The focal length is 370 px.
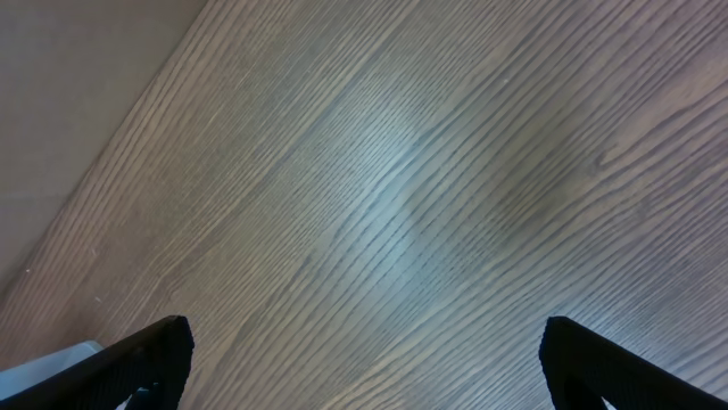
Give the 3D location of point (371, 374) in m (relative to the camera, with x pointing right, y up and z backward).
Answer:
(0.011, -0.170, -0.366)

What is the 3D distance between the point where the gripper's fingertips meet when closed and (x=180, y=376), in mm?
46

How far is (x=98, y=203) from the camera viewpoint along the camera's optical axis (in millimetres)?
426

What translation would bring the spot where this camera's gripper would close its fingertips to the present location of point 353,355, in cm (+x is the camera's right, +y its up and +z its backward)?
(-0.7, -11.8, -27.4)

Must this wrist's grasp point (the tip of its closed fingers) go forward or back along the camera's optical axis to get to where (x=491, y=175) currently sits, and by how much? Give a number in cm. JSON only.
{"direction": "forward", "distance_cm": 22.8}

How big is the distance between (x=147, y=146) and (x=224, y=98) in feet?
0.36

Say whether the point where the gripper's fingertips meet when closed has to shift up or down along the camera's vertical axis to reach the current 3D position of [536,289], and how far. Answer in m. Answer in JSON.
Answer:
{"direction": "down", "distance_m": 0.041}

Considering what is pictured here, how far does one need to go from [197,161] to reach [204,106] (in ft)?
0.19

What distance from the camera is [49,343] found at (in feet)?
1.53

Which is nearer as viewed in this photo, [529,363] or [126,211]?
[529,363]

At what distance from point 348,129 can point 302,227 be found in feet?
0.35

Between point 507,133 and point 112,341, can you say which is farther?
point 112,341

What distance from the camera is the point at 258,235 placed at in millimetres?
381

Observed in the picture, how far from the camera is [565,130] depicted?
0.31 meters

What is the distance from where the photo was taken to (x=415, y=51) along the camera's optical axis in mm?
328

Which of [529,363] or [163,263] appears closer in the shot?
[529,363]

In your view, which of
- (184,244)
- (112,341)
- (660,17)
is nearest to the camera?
(660,17)

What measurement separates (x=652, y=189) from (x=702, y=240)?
0.06 metres

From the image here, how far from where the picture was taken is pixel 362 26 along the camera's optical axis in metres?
0.34

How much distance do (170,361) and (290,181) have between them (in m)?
0.29

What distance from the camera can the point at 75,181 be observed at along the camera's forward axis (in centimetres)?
42.3

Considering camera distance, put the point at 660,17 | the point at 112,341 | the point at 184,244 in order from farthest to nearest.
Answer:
the point at 112,341 > the point at 184,244 > the point at 660,17

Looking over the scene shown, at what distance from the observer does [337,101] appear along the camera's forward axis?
0.35m

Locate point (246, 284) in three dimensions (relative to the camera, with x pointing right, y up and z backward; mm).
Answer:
(-121, -85, -390)

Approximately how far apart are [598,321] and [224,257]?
0.36 m

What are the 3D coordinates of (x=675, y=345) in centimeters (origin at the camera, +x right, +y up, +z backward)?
(26.0, -11.7, -30.2)

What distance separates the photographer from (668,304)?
11.82 inches
